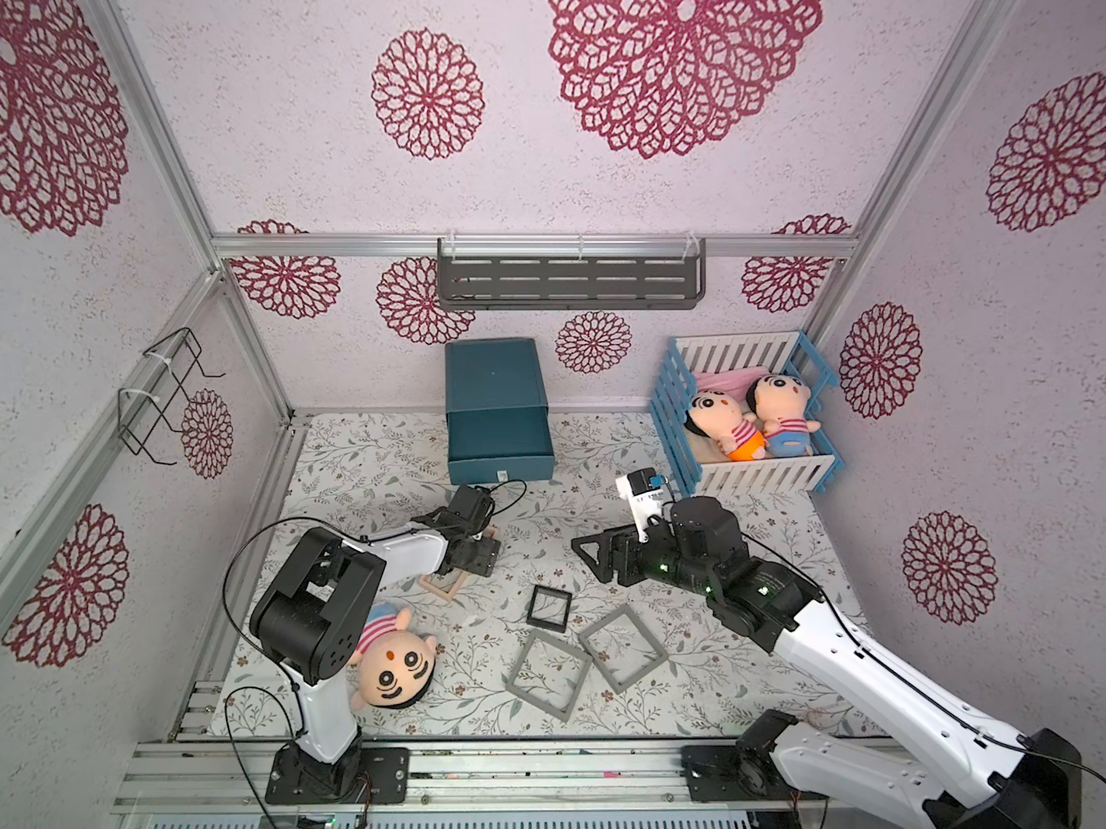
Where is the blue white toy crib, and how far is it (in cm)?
(732, 412), 103.8 cm
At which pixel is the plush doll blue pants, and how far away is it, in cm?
(780, 400), 104.5 cm
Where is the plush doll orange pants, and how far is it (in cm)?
(715, 416), 104.9 cm
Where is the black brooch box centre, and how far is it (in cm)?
(549, 608), 93.0 cm
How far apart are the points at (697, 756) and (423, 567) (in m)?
0.51
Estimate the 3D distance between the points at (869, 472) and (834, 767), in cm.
60.3
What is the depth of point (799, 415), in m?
1.05
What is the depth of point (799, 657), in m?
0.51
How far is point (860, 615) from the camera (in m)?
0.92
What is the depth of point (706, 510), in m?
0.56
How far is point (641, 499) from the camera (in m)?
0.67
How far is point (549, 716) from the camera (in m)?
0.81
